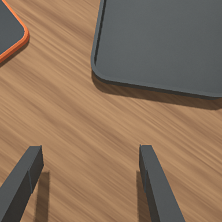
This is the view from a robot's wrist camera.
Q: Compute the norm of the vector from pixel (75, 35) to the tray located at (170, 45).
A: 0.079 metres
Q: How far does pixel (48, 74) sit from pixel (180, 161)?
A: 0.128 metres
Q: Between pixel (183, 160) and pixel (184, 147), how far is it?
A: 0.011 metres
